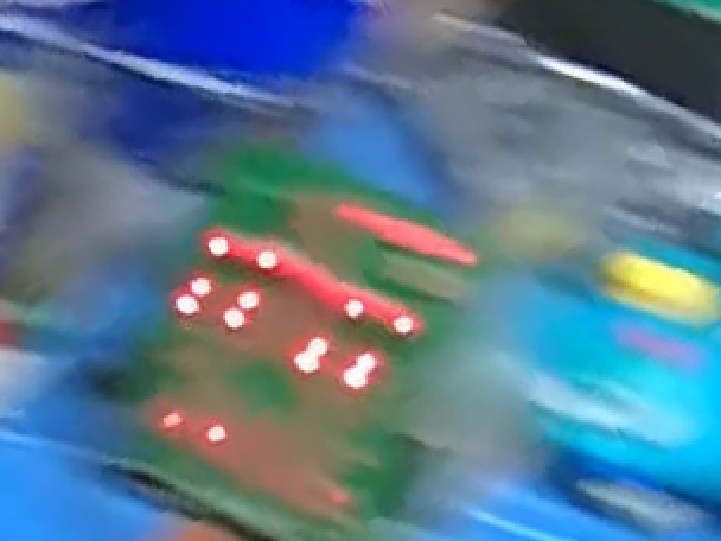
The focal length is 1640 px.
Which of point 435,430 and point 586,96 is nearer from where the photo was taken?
point 435,430

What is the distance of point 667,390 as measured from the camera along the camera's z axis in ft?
1.649

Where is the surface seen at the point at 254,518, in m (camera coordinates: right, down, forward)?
(-0.030, 0.069, 0.461)

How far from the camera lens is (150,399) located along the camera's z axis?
479 millimetres

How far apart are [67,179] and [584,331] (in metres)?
0.169

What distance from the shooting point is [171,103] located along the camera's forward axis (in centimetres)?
51.6

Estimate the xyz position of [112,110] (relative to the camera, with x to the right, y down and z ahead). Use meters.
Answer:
(-0.078, -0.050, 0.512)

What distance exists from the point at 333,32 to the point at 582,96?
0.538 feet

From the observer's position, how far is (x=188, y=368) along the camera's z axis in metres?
0.474

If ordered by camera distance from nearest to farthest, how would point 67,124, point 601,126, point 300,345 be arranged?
point 300,345
point 67,124
point 601,126

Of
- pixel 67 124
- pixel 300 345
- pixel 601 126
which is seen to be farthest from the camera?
pixel 601 126

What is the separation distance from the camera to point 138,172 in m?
0.529

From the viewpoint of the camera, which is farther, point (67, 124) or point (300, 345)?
point (67, 124)

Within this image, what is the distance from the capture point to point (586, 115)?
647 millimetres

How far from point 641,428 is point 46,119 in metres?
0.203

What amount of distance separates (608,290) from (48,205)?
180 mm

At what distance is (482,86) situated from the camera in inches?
25.98

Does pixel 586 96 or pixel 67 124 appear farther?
pixel 586 96

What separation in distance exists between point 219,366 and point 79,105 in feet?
0.327

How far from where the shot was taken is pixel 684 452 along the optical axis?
1.616 ft

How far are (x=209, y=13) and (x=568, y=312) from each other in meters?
0.143

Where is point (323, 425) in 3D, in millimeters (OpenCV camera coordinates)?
(-10, 42, 454)

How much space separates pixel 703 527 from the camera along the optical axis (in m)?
0.497
